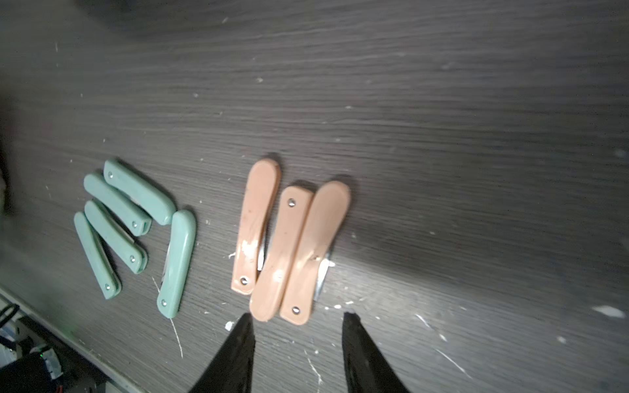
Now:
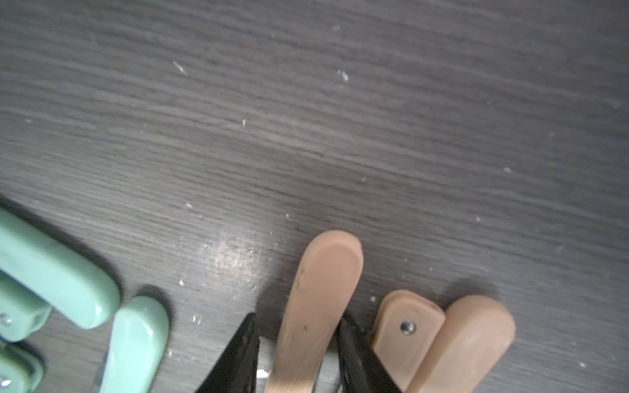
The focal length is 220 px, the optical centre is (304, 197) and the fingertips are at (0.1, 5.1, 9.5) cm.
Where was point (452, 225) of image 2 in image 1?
[324, 146]
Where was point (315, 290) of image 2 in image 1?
[254, 191]
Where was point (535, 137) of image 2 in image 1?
[359, 85]
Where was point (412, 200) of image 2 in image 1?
[301, 135]
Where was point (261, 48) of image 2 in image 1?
[225, 77]
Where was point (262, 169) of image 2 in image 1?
[230, 134]
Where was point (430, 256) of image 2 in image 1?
[316, 167]
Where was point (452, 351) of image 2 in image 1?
[313, 213]
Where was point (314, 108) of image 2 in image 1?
[249, 98]
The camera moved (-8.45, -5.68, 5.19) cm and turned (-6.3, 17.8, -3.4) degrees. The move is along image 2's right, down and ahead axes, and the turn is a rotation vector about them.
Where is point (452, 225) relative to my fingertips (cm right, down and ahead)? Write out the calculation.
In image 1: (324, 146)
Lens distortion: small
Corrected for the turn = (324, 146) rotated by (6.3, -17.8, 3.4) degrees = (258, 118)
Shift in x = 258 − 452 = -194 px
Pixels from centre = 258 − 304 = -46 px
Depth = (focal length × move right − pixels from centre × move ahead) ÷ shift = (220 × (-8.45) − (-46) × 5.19) ÷ (-194) = (-1859 − (-238.74)) ÷ (-194) = -1620.26 ÷ (-194) = 8.4 cm
Right of the camera = (x − centre x) × depth ÷ focal length = (452 − 304) × 8.4 ÷ 220 = 5.7 cm
Down from the camera = (y − centre y) × depth ÷ focal length = (225 − 197) × 8.4 ÷ 220 = 1.1 cm
From the fingertips = (right, down, depth) − fingertips = (5.7, 1.1, 8.4) − (0.1, 5.1, 9.5) = (5.6, -4.0, -1.1) cm
Would the fingertips close on that exact spot? no
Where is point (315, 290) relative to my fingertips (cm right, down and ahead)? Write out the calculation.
In image 1: (254, 191)
Lens distortion: small
Corrected for the turn = (254, 191) rotated by (6.3, -17.8, 3.4) degrees = (174, 158)
Shift in x = 174 − 315 = -141 px
Pixels from centre = 174 − 304 = -130 px
Depth = (focal length × move right − pixels from centre × move ahead) ÷ shift = (220 × (-8.45) − (-130) × 5.19) ÷ (-141) = (-1859 − (-674.7)) ÷ (-141) = -1184.3 ÷ (-141) = 8.4 cm
Right of the camera ≈ 0.4 cm
Down from the camera ≈ 3.3 cm
From the fingertips = (right, down, depth) − fingertips = (0.4, 3.3, 8.4) − (0.1, 5.1, 9.5) = (0.3, -1.8, -1.1) cm
Would the fingertips close on that exact spot? no
